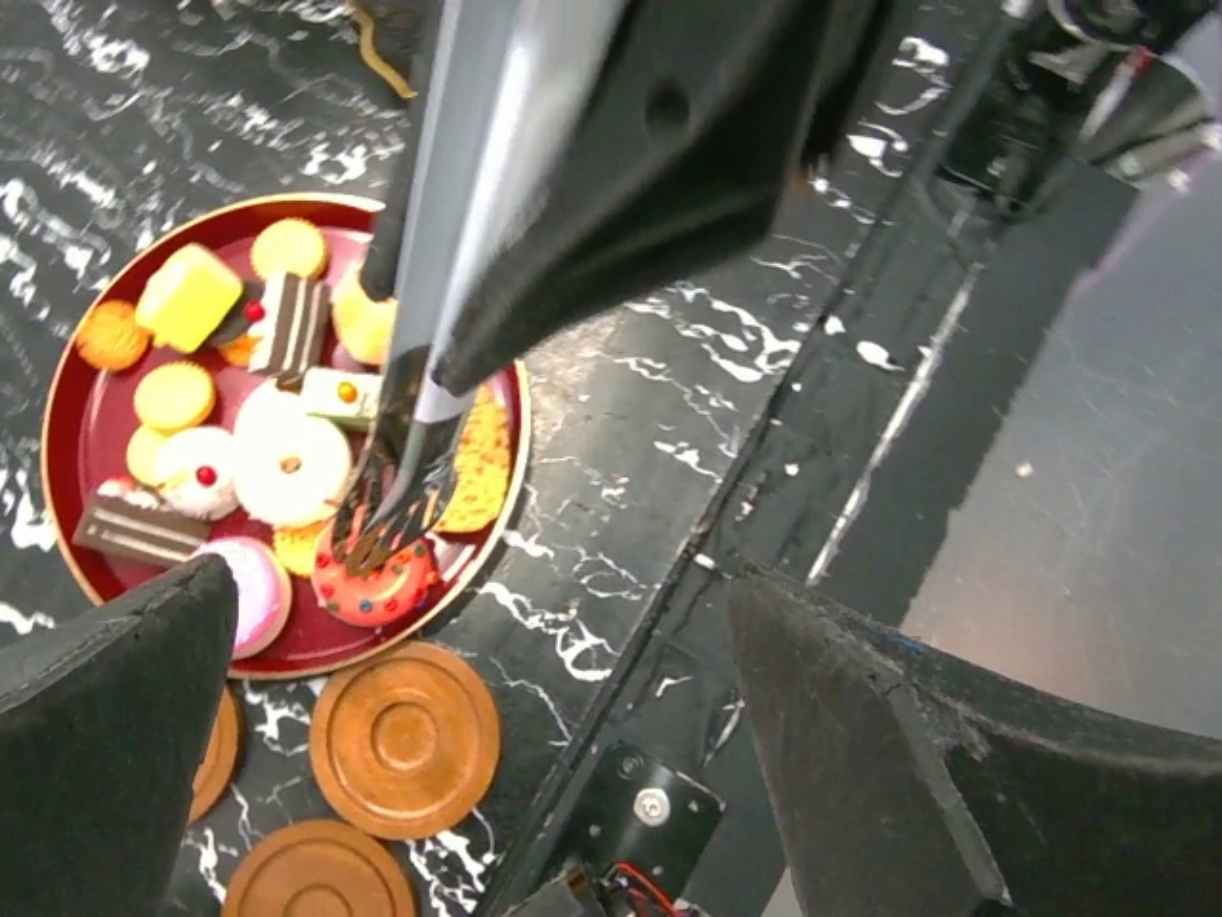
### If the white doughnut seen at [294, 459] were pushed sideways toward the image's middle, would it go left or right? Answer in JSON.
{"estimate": "right"}

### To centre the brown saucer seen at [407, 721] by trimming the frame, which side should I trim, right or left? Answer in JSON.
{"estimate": "right"}

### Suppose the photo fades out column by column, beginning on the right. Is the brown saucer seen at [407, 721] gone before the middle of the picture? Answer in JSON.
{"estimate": "no"}

